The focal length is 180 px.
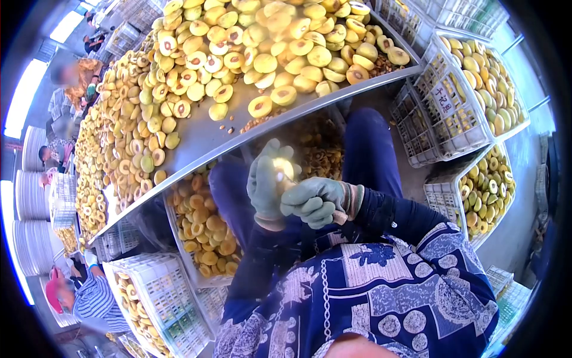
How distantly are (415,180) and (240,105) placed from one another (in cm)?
84.6

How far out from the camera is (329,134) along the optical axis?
0.660 meters

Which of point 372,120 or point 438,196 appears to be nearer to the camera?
point 372,120

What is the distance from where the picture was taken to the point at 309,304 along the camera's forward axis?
0.193 meters

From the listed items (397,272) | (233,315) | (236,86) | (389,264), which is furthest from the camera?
(236,86)

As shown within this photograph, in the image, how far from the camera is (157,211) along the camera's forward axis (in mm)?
876

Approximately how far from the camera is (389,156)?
0.359 metres

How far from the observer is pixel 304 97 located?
0.451 meters

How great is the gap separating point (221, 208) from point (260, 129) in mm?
223

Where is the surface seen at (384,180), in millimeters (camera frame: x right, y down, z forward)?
(230, 6, 358)

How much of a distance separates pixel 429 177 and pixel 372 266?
775 mm

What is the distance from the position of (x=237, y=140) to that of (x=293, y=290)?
34.9cm

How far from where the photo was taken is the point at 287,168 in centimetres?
33.1

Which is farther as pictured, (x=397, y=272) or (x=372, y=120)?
(x=372, y=120)

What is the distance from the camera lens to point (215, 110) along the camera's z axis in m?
0.494

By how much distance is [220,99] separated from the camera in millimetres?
484

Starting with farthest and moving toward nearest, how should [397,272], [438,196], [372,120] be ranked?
1. [438,196]
2. [372,120]
3. [397,272]

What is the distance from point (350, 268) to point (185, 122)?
2.071 feet

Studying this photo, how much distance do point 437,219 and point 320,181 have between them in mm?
229

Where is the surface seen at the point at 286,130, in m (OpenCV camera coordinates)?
(0.023, -0.186, 0.706)

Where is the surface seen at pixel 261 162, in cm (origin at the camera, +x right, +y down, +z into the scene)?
(-3.2, -2.5, 31.0)

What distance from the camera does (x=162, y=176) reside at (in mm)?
526
